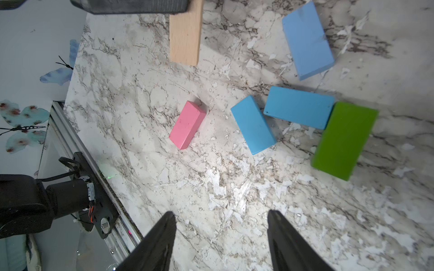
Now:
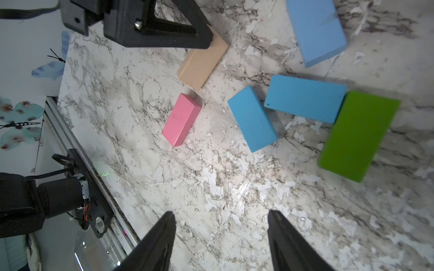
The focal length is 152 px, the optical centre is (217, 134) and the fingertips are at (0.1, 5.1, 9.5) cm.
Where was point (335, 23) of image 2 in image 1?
[324, 43]
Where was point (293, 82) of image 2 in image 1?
[289, 92]
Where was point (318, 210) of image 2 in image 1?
[312, 206]
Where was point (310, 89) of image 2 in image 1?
[304, 99]
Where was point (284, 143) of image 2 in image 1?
[281, 147]
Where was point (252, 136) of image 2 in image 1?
[252, 140]
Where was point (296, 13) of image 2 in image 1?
[291, 34]
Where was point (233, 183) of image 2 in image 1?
[235, 183]
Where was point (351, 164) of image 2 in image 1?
[339, 165]
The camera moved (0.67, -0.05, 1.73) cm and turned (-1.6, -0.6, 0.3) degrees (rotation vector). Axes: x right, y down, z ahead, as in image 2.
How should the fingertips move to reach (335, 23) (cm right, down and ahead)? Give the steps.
Match in image 1: (324, 43)
Lens distortion: small
Corrected for the turn = (324, 43) rotated by (1.6, 0.6, -0.3) degrees = (328, 36)
Parallax in y = 36 - 23 = 13 px
Pixels from centre = 36 - 134 = -98 px
Depth = (focal length * move down - pixels from centre * move ahead) / parallax = (152 * (-0.05) - (-98) * 1.73) / 13 = (-7.6 - (-169.54)) / 13 = 161.94 / 13 = 12.5 cm
Right of the camera: about 9.7 cm
Down from the camera: about -8.5 cm
Offset = (right, down, depth) - fingertips = (9.7, -8.5, 12.5) - (0.1, 5.1, 9.5) = (9.6, -13.6, 3.0) cm
Would the fingertips close on that exact spot? no
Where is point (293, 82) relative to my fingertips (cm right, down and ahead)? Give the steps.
Match in image 1: (289, 92)
Lens distortion: small
Corrected for the turn = (289, 92) rotated by (1.6, 0.6, -0.3) degrees = (291, 87)
Parallax in y = 87 - 82 = 5 px, too small to triangulate
Depth by eye: about 13.4 cm
Right of the camera: about 6.7 cm
Down from the camera: about -4.3 cm
Offset = (right, down, depth) - fingertips = (6.7, -4.3, 13.4) - (0.1, 5.1, 9.5) = (6.6, -9.4, 3.9) cm
Would the fingertips close on that exact spot? no
